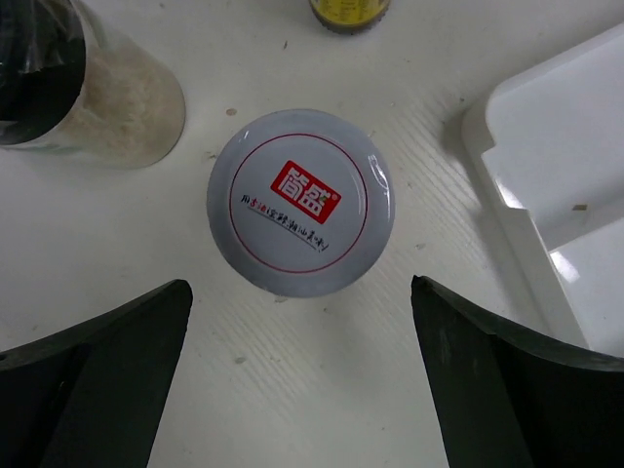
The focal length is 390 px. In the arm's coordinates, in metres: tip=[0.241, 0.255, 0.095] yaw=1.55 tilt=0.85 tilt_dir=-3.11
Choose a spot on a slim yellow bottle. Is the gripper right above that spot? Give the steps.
Slim yellow bottle: pixel (347, 17)
Spot straight below the gripper: (300, 286)
Error right in the picture ≈ 0.020 m
Error up in the picture ≈ 0.124 m
Picture right, in the arm's axes = (cos(yaw), sin(yaw)) = (cos(1.55), sin(1.55)) = (0.021, 1.000)
Picture up, in the arm's axes = (-sin(yaw), cos(yaw)) = (-1.000, 0.021)
Move = error right × picture right + error up × picture up = 0.020 × (0.021, 1.000) + 0.124 × (-1.000, 0.021) = (-0.124, 0.023) m
Goal = tip + move = (0.241, 0.255) + (-0.124, 0.023) = (0.117, 0.278) m
Length of the move = √((-0.124)² + 0.023²) = 0.126 m
Lined up (within 0.02 m)? 0.126 ≥ 0.02, so no
